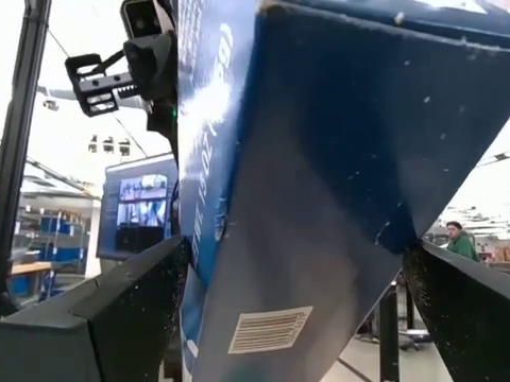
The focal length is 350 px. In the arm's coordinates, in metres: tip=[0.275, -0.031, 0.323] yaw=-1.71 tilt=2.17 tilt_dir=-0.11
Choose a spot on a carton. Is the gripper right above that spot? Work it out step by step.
Carton: at (350, 96)
Going straight down, the gripper lands at: (297, 295)
Offset right in the picture ≈ 0.003 m
Offset up in the picture ≈ -0.052 m (measured in the arm's xy plane; from this camera angle, the point appears above the landing spot)
Picture right, in the arm's axes = (cos(yaw), sin(yaw)) = (cos(-1.71), sin(-1.71)) = (-0.139, -0.990)
Picture up, in the arm's axes = (-sin(yaw), cos(yaw)) = (0.990, -0.139)
Move = offset right * picture right + offset up * picture up = 0.003 * (-0.139, -0.990) + (-0.052) * (0.990, -0.139) = (-0.052, 0.004) m
New position = tip + move = (0.275, -0.031) + (-0.052, 0.004) = (0.223, -0.027) m
Distance to move = sqrt((-0.052)^2 + 0.004^2) = 0.052 m
Lined up (within 0.02 m)? 0.052 >= 0.02, so no
